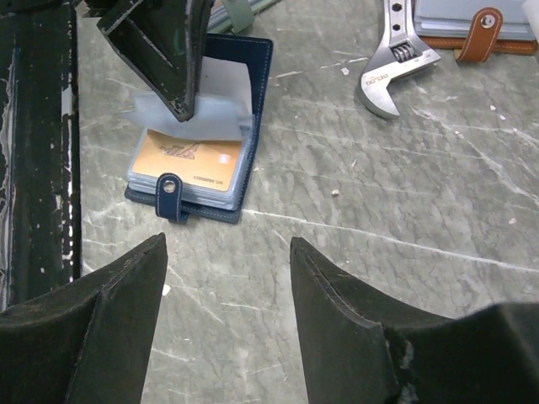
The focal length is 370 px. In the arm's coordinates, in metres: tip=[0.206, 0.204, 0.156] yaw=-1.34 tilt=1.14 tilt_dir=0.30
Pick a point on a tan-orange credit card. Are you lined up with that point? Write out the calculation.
Tan-orange credit card: at (189, 164)
Where the gripper would land if it went straight down: (262, 272)
Gap right in the picture ~ -0.058 m
Gap up in the picture ~ 0.087 m
Picture right, in the arm's axes = (cos(yaw), sin(yaw)) = (cos(-1.34), sin(-1.34)) = (0.229, -0.973)
Picture up, in the arm's axes = (-sin(yaw), cos(yaw)) = (0.973, 0.229)
Move = gap right * picture right + gap up * picture up = -0.058 * (0.229, -0.973) + 0.087 * (0.973, 0.229) = (0.071, 0.076) m
Target = tip + move = (0.206, 0.204) + (0.071, 0.076) = (0.277, 0.280) m
Distance to move = sqrt(0.071**2 + 0.076**2) = 0.104 m
Lined up (within 0.02 m)? 0.104 >= 0.02, so no
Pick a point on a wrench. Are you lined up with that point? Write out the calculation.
Wrench: at (391, 71)
Where the gripper would land if it went straight down: (262, 272)
Gap right in the picture ~ 0.111 m
Gap up in the picture ~ 0.160 m
Picture right, in the arm's axes = (cos(yaw), sin(yaw)) = (cos(-1.34), sin(-1.34)) = (0.229, -0.973)
Picture up, in the arm's axes = (-sin(yaw), cos(yaw)) = (0.973, 0.229)
Move = gap right * picture right + gap up * picture up = 0.111 * (0.229, -0.973) + 0.160 * (0.973, 0.229) = (0.181, -0.071) m
Target = tip + move = (0.206, 0.204) + (0.181, -0.071) = (0.387, 0.133) m
Distance to move = sqrt(0.181**2 + (-0.071)**2) = 0.194 m
Lined up (within 0.02 m)? 0.194 >= 0.02, so no
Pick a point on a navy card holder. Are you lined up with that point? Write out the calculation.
Navy card holder: at (261, 68)
Where the gripper would land if it went straight down: (262, 272)
Gap right in the picture ~ 0.003 m
Gap up in the picture ~ 0.174 m
Picture right, in the arm's axes = (cos(yaw), sin(yaw)) = (cos(-1.34), sin(-1.34)) = (0.229, -0.973)
Picture up, in the arm's axes = (-sin(yaw), cos(yaw)) = (0.973, 0.229)
Move = gap right * picture right + gap up * picture up = 0.003 * (0.229, -0.973) + 0.174 * (0.973, 0.229) = (0.170, 0.037) m
Target = tip + move = (0.206, 0.204) + (0.170, 0.037) = (0.376, 0.241) m
Distance to move = sqrt(0.170**2 + 0.037**2) = 0.174 m
Lined up (within 0.02 m)? 0.174 >= 0.02, so no
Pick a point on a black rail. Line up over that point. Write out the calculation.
Black rail: at (15, 168)
Where the gripper would land if it went straight down: (262, 272)
Gap right in the picture ~ -0.237 m
Gap up in the picture ~ 0.100 m
Picture right, in the arm's axes = (cos(yaw), sin(yaw)) = (cos(-1.34), sin(-1.34)) = (0.229, -0.973)
Picture up, in the arm's axes = (-sin(yaw), cos(yaw)) = (0.973, 0.229)
Move = gap right * picture right + gap up * picture up = -0.237 * (0.229, -0.973) + 0.100 * (0.973, 0.229) = (0.043, 0.254) m
Target = tip + move = (0.206, 0.204) + (0.043, 0.254) = (0.249, 0.458) m
Distance to move = sqrt(0.043**2 + 0.254**2) = 0.258 m
Lined up to begin with (within 0.02 m)? 0.258 >= 0.02, so no
